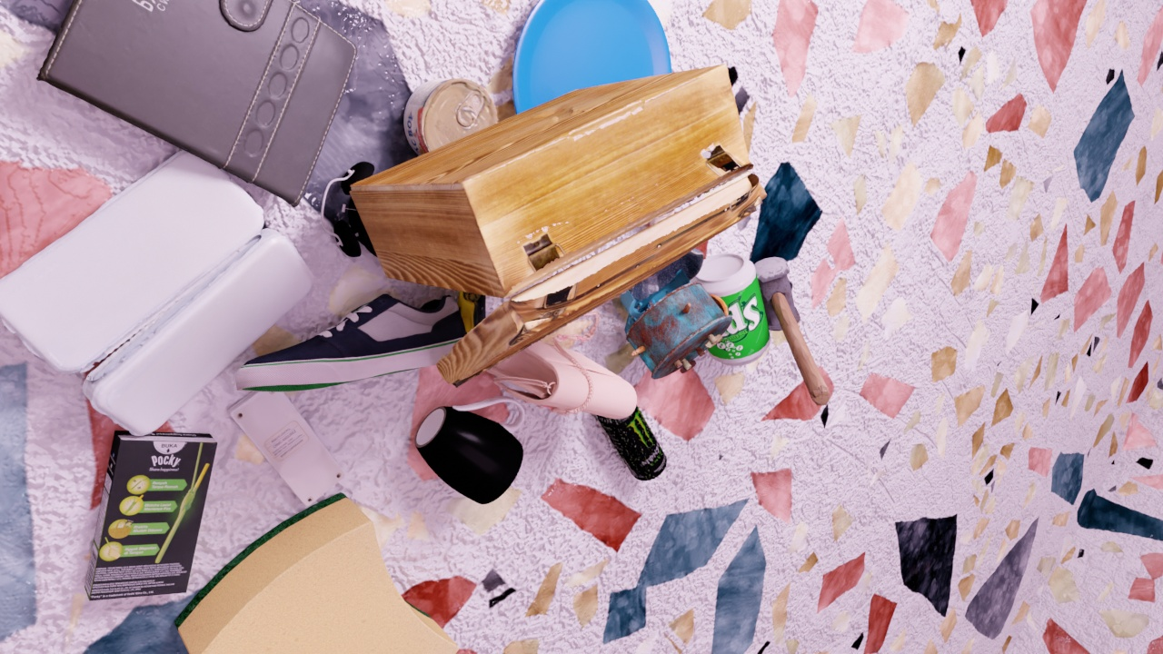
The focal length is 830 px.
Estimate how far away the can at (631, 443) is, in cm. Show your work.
Edges: (610, 418), (649, 480)
Physical span ~ 9.6 cm
Span in the image = sqrt((649 - 610)**2 + (480 - 418)**2) = 73 px
Depth = focal length * physical span / span in the image = 830 * 9.6 / 73 = 109.2 cm
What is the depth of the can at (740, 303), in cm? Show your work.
Edges: (720, 253), (745, 363)
Physical span ~ 15.1 cm
Span in the image = sqrt((745 - 720)**2 + (363 - 253)**2) = 113 px
Depth = focal length * physical span / span in the image = 830 * 15.1 / 113 = 110.9 cm
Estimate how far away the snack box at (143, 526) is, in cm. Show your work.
Edges: (167, 433), (135, 596)
Physical span ~ 15.0 cm
Span in the image = sqrt((167 - 135)**2 + (596 - 433)**2) = 166 px
Depth = focal length * physical span / span in the image = 830 * 15.0 / 166 = 75.0 cm
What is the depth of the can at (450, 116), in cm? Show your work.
Edges: (403, 129), (489, 93)
Physical span ~ 9.2 cm
Span in the image = sqrt((489 - 403)**2 + (129 - 93)**2) = 93 px
Depth = focal length * physical span / span in the image = 830 * 9.2 / 93 = 82.1 cm
